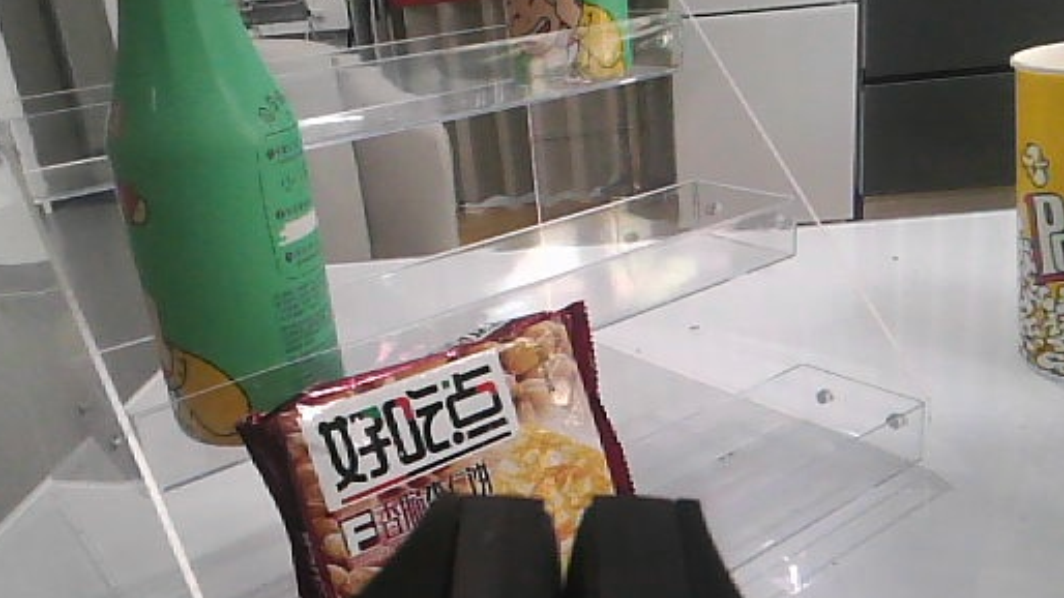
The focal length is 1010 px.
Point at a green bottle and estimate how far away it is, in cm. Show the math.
Position in the image: (205, 152)
Opposite edges: (116, 177), (299, 135)
Size in the image = √((299 - 116)² + (177 - 135)²) = 188 px
True size ≈ 6.3 cm
Depth = focal length · true size / size in the image = 1010 · 6.3 / 188 = 33.8 cm
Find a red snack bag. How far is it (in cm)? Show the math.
Position in the image: (495, 414)
Opposite edges: (284, 522), (605, 414)
Size in the image = √((605 - 284)² + (522 - 414)²) = 339 px
True size ≈ 13.4 cm
Depth = focal length · true size / size in the image = 1010 · 13.4 / 339 = 39.9 cm
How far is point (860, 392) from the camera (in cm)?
57.5
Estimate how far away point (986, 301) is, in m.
0.72
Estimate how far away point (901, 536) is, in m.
0.46
